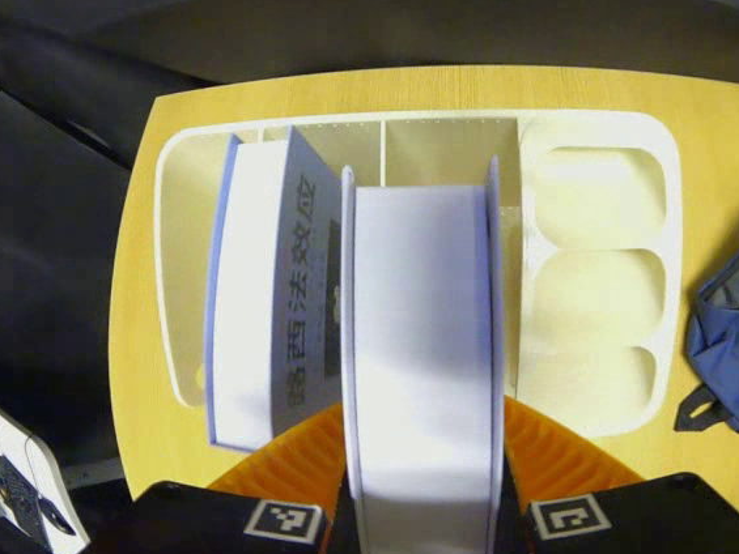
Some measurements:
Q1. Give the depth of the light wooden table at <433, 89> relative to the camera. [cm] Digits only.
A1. 41.9

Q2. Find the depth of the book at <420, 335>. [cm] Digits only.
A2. 10.8

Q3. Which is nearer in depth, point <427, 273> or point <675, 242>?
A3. point <427, 273>

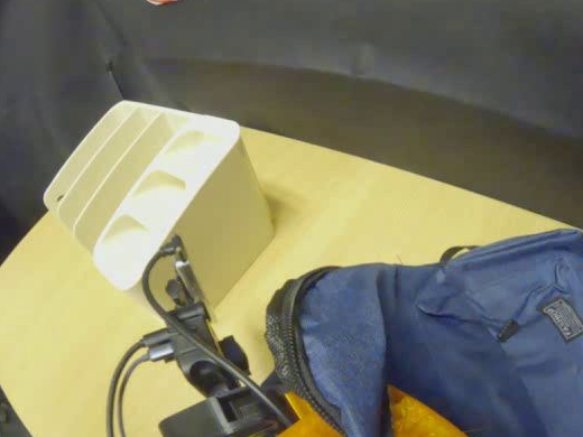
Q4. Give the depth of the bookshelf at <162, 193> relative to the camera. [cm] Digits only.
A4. 43.7

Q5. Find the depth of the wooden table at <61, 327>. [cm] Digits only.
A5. 56.6

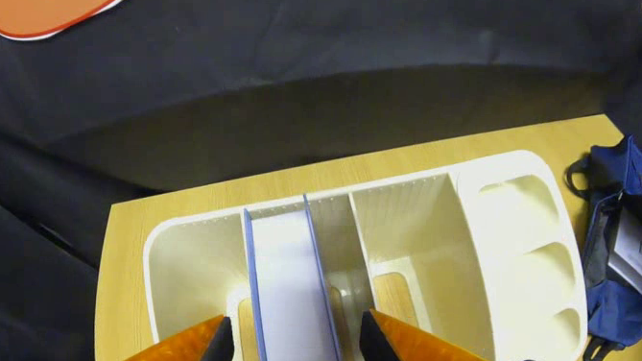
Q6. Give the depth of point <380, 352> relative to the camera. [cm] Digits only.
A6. 11.9

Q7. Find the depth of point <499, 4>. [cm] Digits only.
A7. 29.1

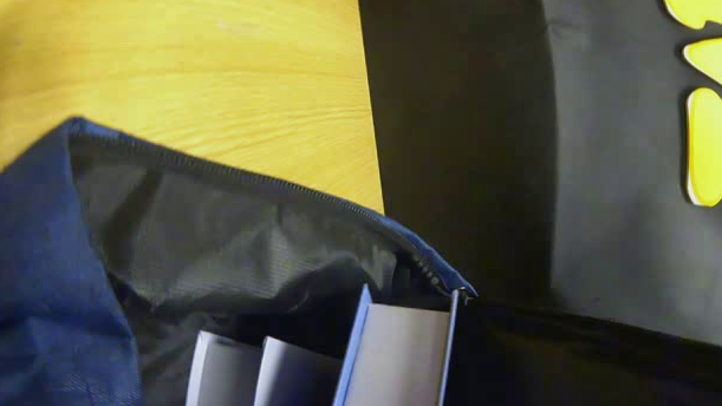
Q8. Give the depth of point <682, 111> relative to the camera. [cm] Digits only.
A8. 28.3

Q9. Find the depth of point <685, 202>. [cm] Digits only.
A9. 27.9

